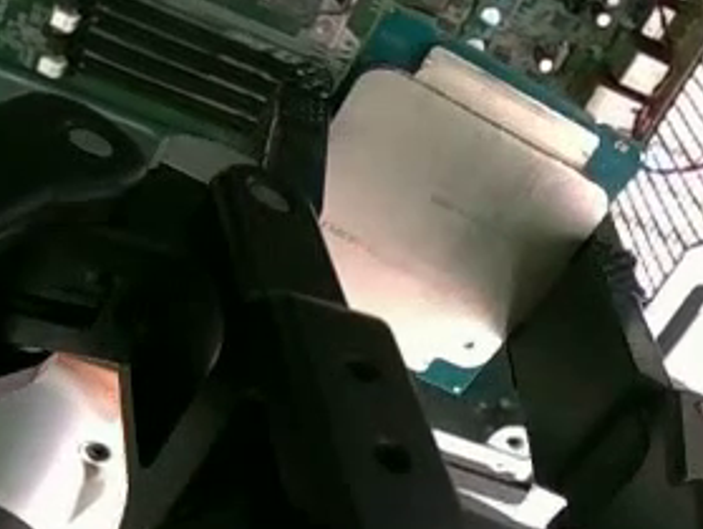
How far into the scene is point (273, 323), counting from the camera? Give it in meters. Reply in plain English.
From the viewpoint of this photo, point (273, 323) is 0.09 m away.

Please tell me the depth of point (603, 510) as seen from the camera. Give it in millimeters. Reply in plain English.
The z-distance from the camera to point (603, 510) is 114 mm.

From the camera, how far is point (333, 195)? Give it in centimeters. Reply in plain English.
The estimated depth of point (333, 195) from the camera is 14 cm.

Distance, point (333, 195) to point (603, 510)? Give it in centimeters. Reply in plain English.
From point (333, 195) to point (603, 510) it is 6 cm.

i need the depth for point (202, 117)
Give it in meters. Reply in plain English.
The distance between the lens and point (202, 117) is 0.42 m.

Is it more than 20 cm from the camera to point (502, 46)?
yes

